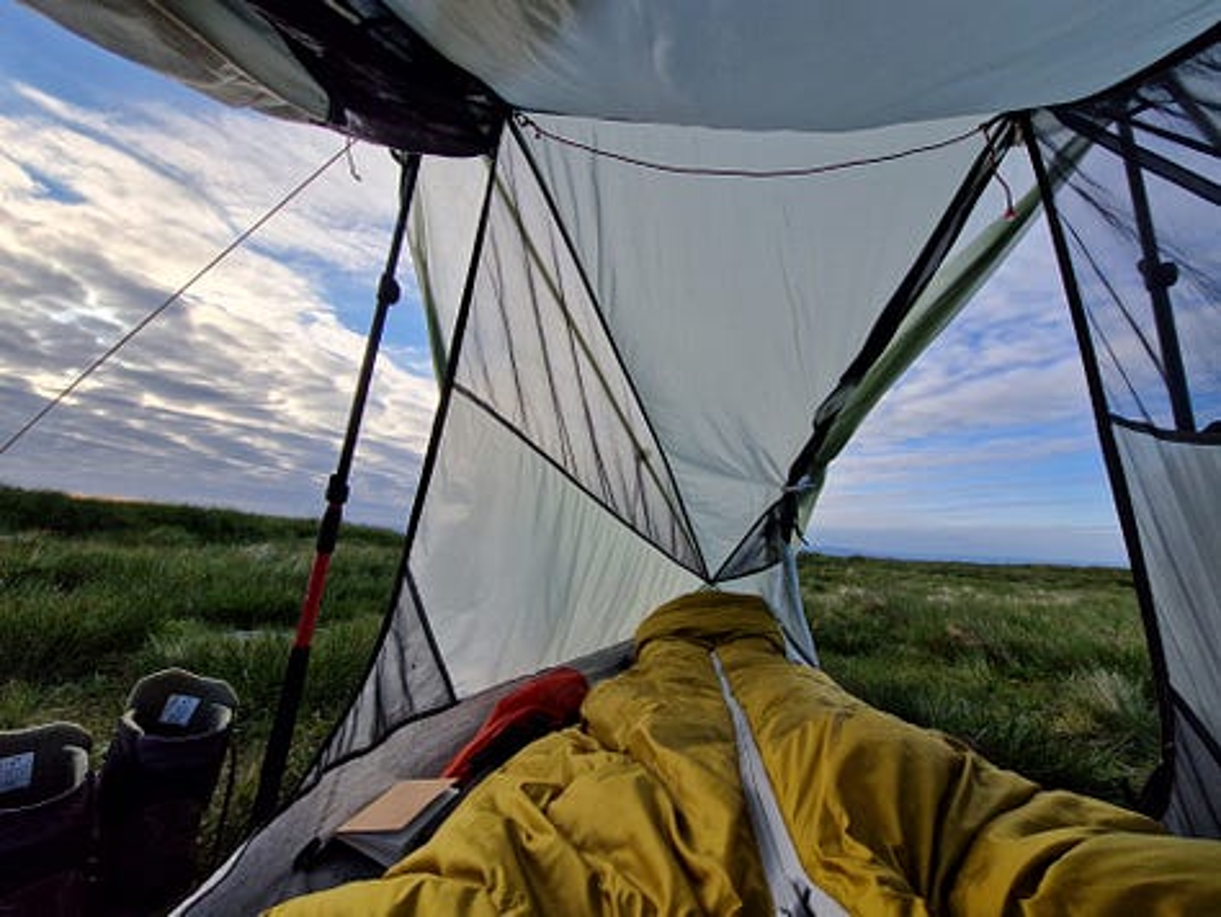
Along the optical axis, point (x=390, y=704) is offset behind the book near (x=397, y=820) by 36 centimeters.
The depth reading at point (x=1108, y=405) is 97 centimeters.
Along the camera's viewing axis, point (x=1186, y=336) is 85 centimeters out.
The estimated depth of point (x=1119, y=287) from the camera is 92 centimeters.
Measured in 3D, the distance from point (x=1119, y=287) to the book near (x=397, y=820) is 114 centimeters.
